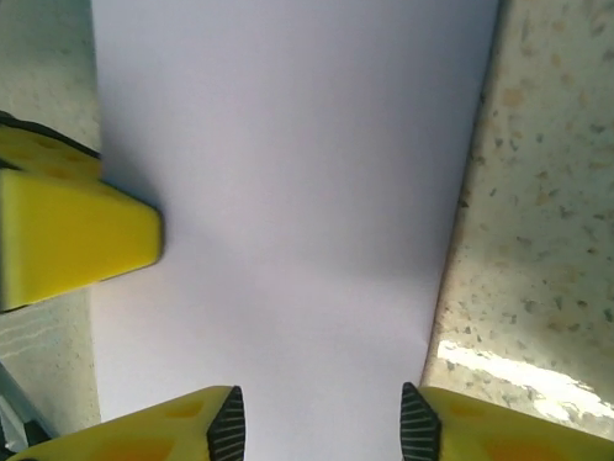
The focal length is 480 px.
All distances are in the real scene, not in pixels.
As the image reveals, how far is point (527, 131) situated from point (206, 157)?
83mm

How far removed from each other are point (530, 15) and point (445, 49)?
0.018 m

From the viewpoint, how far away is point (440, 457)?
0.068 meters

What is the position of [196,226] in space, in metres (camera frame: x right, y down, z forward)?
(-0.033, -0.001, 0.144)

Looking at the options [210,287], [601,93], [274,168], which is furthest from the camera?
[210,287]

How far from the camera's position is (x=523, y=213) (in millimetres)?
97

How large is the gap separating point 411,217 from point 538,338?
3.8 cm

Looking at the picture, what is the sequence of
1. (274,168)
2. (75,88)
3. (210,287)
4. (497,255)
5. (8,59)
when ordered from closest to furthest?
1. (497,255)
2. (274,168)
3. (210,287)
4. (75,88)
5. (8,59)

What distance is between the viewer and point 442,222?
0.110 meters

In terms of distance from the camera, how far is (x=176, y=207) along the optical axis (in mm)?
145

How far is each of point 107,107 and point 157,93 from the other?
0.066 ft

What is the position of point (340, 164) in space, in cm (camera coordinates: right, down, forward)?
(0.8, -1.6, 11.9)

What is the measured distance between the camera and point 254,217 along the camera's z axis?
0.134 m

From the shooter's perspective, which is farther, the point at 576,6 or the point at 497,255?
the point at 497,255

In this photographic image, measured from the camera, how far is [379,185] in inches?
4.57

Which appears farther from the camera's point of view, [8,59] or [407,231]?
[8,59]

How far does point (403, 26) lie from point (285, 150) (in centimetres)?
4.1

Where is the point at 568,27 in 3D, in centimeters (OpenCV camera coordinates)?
(4.6, -3.6, 8.4)

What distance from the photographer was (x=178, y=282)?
15.5 cm

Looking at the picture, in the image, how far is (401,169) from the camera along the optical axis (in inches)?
4.43

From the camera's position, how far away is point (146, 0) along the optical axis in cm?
13.5

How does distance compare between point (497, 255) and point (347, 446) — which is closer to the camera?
point (497, 255)

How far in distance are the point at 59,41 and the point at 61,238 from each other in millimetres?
179
